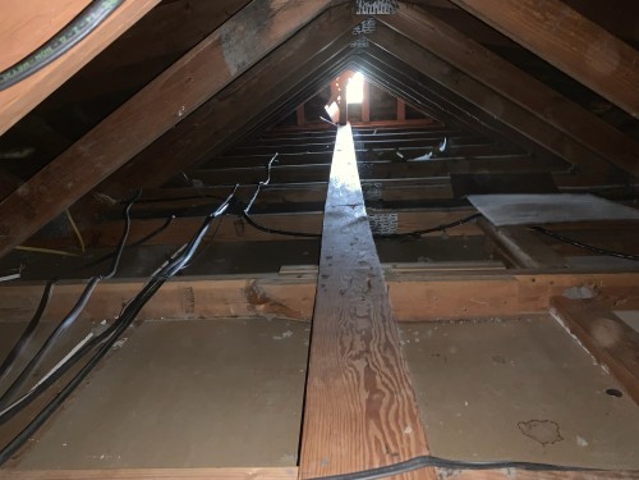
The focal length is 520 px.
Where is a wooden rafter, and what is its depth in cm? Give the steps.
Pixel: (230, 109)
Edge pixels: (107, 193), (353, 19)
Span in pixels = sqrt((353 - 107)^2 + (193 - 19)^2) = 301 px
True span ≈ 127.8 cm
Depth = focal length * true span / span in pixels = 520 * 127.8 / 301 = 220.8 cm
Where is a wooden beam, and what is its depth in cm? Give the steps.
Pixel: (385, 169)
Edge pixels: (191, 174), (564, 164)
Span in pixels = sqrt((564 - 191)^2 + (174 - 164)^2) = 373 px
True span ≈ 186.2 cm
Depth = focal length * true span / span in pixels = 520 * 186.2 / 373 = 259.6 cm
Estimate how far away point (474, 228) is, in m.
1.77
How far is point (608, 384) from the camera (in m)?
1.09
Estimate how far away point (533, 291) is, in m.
1.25
